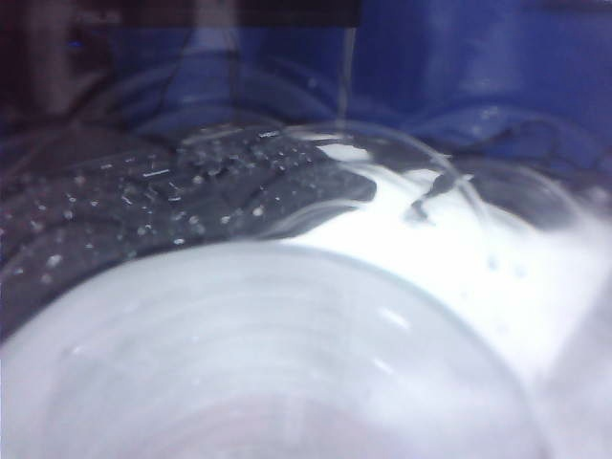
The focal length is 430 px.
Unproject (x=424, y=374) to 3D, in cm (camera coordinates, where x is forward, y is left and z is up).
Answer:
(22.5, -5.7, -7.4)

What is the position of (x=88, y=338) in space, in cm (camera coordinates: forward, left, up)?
(20.6, 10.7, -5.1)

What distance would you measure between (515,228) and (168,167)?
0.297m

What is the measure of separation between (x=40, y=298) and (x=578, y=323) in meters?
0.309

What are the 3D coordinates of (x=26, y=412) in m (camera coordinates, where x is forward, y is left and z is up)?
(0.175, 0.116, -0.073)

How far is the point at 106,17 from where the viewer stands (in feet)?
0.965

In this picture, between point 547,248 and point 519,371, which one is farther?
point 547,248

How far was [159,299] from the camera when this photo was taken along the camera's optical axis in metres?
0.238

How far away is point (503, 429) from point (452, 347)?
0.051m

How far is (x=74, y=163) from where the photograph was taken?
320mm

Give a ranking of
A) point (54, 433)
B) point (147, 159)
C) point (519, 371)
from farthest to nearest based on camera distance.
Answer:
1. point (147, 159)
2. point (519, 371)
3. point (54, 433)

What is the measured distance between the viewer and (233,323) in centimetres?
23.3

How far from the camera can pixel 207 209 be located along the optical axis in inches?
11.96

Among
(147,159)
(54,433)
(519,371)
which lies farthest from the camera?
(147,159)

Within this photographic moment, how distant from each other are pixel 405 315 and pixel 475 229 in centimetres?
14.6

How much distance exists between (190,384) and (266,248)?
12.3 cm

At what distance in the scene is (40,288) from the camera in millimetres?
221

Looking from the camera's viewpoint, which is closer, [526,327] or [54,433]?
[54,433]

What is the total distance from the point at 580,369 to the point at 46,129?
1.277 ft

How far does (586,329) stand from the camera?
271mm

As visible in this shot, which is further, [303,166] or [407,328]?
[303,166]

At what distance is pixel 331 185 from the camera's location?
0.375 meters

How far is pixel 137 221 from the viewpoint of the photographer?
0.903 ft
